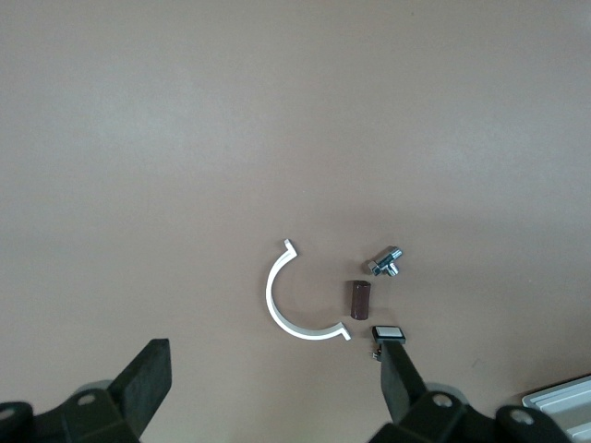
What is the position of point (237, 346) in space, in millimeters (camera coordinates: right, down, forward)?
(-106, 212, 625)

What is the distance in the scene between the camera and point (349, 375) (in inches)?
25.23

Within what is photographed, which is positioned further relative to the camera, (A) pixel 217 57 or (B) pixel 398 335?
(B) pixel 398 335

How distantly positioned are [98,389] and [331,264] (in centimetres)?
50.9

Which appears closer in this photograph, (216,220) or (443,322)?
(216,220)

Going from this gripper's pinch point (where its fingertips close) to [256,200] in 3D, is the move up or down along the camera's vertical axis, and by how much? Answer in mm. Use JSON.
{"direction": "up", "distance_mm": 103}

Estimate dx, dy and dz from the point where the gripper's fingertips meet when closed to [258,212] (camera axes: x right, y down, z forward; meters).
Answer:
(-0.056, -0.083, 0.424)

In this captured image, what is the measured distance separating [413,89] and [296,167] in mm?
221

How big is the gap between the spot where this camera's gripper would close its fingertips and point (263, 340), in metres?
0.483

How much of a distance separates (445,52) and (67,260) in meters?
0.697

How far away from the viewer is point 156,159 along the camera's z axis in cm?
56.8

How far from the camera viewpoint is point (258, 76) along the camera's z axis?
0.552 m

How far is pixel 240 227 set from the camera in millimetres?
591

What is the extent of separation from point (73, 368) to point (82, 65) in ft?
1.657

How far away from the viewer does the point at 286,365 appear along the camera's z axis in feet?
2.079

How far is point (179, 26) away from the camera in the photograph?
53.6 cm

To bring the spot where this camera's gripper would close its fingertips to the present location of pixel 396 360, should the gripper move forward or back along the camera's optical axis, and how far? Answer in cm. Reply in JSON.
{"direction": "back", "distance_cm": 3.2}

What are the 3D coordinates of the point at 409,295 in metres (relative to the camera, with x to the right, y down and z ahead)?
(0.193, 0.122, 0.620)

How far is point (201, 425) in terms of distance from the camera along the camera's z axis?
64.7 centimetres

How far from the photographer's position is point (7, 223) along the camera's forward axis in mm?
577

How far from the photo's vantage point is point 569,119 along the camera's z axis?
0.578 meters

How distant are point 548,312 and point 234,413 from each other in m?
0.596

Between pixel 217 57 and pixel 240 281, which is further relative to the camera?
pixel 240 281

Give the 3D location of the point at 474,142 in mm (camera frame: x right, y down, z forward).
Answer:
(286, -135, 580)

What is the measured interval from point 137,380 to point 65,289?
0.589m
